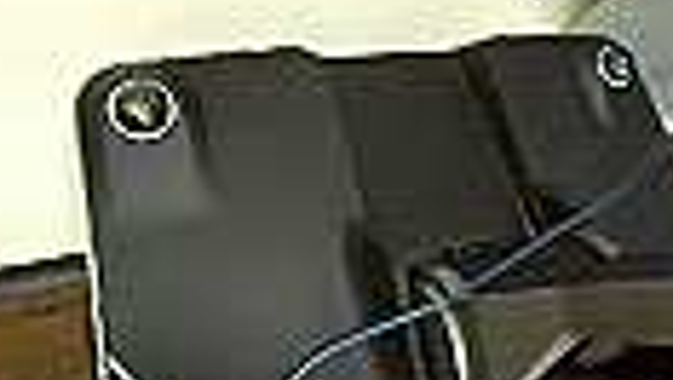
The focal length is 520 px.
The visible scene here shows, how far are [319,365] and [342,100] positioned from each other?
0.268 meters

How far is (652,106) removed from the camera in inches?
24.45

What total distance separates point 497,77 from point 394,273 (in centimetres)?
27.7

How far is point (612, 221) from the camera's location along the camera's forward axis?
0.546 meters

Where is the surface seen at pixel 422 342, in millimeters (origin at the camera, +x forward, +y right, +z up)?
(399, 67, -117)

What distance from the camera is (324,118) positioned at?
19.52 inches

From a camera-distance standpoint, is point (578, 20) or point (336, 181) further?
point (578, 20)

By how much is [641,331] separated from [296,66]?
373mm

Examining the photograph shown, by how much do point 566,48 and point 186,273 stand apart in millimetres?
494

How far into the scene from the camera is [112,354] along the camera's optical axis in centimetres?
40.5

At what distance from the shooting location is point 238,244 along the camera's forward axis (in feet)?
1.459

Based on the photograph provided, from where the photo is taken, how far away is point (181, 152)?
459mm

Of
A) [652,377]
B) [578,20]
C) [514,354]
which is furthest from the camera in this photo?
[578,20]

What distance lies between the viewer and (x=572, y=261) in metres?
0.410

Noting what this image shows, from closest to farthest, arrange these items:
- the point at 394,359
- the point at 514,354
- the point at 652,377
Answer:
1. the point at 652,377
2. the point at 514,354
3. the point at 394,359

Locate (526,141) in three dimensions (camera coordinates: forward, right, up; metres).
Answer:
(0.548, 0.205, 0.053)

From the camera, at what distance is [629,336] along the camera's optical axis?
0.254 meters

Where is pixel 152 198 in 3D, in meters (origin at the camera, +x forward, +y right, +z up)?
(0.444, -0.148, -0.007)

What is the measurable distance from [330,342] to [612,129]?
416 millimetres

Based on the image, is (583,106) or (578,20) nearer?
(583,106)

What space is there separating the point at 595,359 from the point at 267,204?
0.281 metres

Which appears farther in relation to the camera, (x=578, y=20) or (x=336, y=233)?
(x=578, y=20)

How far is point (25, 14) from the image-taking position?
0.728 metres
